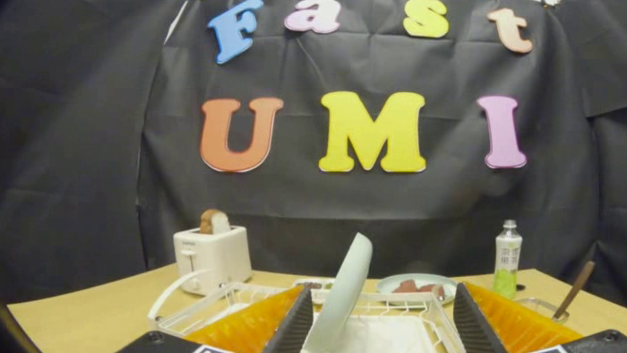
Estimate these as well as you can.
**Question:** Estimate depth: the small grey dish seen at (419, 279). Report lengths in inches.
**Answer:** 27.0

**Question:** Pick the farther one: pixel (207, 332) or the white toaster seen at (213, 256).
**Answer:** white toaster seen at (213, 256)

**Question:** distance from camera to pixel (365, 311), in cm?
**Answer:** 51.5

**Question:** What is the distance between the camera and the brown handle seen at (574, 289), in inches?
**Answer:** 8.6

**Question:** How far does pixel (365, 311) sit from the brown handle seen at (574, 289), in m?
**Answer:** 0.396

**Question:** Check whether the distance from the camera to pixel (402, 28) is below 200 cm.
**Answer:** yep

